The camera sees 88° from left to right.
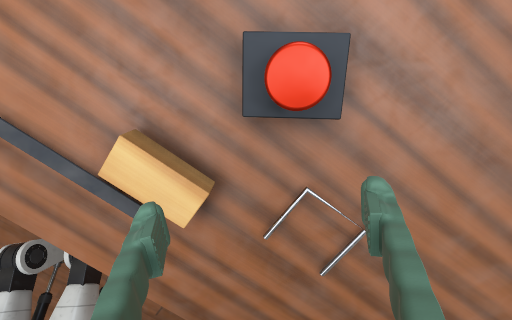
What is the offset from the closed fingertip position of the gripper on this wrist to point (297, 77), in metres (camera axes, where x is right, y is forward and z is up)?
(0.031, 0.044, 0.101)

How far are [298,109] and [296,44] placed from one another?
0.051 meters

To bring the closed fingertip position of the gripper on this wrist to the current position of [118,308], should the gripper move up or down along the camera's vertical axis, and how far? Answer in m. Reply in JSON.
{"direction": "down", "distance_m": 0.021}

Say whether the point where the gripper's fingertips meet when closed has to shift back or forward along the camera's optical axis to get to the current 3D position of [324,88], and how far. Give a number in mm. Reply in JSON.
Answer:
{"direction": "forward", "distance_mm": 46}

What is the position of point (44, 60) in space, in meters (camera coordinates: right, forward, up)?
(-0.247, 0.310, 0.116)

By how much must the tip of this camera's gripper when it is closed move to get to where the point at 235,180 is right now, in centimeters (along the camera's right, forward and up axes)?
(-3.0, 17.2, 0.7)

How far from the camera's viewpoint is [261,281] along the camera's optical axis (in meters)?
0.393

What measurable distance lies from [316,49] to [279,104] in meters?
0.052

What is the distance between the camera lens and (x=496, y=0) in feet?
0.890

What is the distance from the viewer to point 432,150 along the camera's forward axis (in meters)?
0.321

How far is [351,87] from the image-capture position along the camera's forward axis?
30.4 cm

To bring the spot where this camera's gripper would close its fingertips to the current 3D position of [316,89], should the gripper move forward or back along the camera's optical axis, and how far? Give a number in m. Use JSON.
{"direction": "forward", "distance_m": 0.047}

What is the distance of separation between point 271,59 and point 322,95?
5.2 cm

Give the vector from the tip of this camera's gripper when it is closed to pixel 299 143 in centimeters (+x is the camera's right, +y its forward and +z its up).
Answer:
(5.0, 15.3, 5.4)

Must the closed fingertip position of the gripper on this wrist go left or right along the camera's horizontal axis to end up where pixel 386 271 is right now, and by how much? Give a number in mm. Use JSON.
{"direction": "right", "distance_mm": 53}

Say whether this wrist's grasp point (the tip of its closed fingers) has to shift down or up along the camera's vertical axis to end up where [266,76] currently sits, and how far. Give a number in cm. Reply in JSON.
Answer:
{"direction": "up", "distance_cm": 10.2}

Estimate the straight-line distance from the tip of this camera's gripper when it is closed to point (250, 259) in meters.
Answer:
0.236

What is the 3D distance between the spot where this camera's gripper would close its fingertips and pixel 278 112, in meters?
0.125

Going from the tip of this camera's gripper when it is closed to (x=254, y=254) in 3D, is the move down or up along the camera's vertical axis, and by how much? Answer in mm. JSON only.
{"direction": "down", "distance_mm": 102}

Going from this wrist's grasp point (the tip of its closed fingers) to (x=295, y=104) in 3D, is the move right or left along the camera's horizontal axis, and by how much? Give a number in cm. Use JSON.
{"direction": "right", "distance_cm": 3.0}
